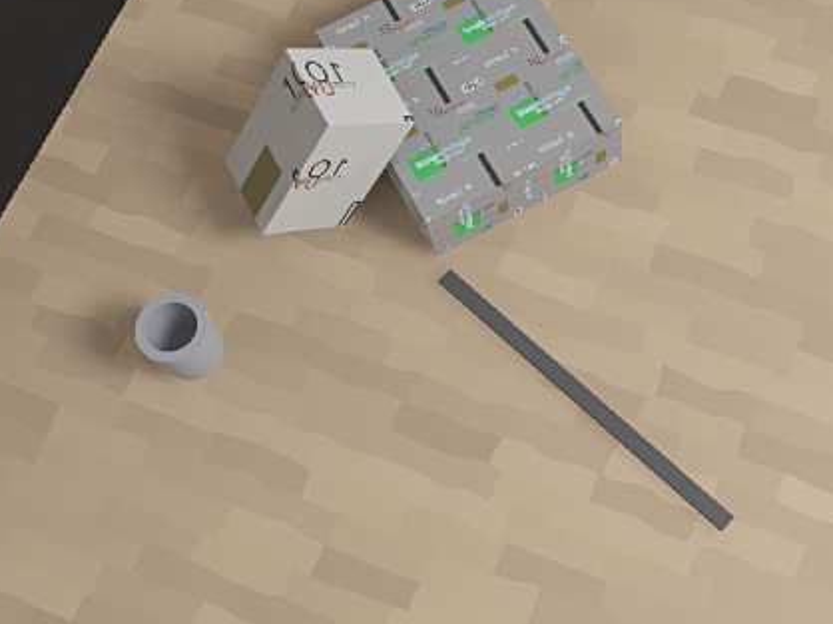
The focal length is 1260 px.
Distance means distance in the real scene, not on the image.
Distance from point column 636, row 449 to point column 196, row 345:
21 cm
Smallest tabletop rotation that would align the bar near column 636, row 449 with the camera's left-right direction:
45°
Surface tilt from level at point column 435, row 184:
0°
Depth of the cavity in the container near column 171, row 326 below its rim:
3 cm
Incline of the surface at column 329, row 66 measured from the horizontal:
39°
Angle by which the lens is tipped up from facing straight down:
23°
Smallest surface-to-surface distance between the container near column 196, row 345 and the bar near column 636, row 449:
11 cm
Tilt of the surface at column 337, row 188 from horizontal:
90°
